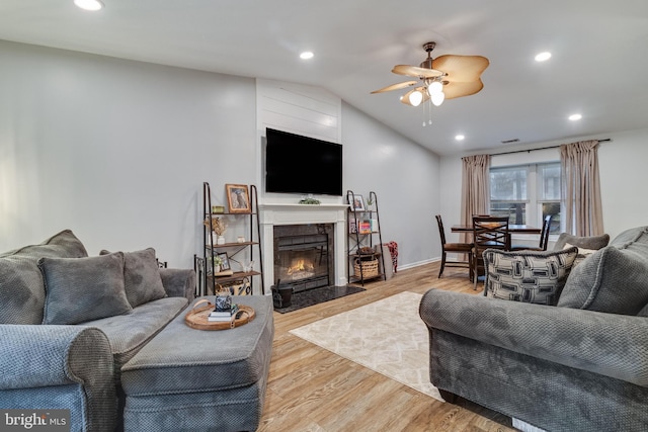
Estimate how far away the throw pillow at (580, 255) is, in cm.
186.6
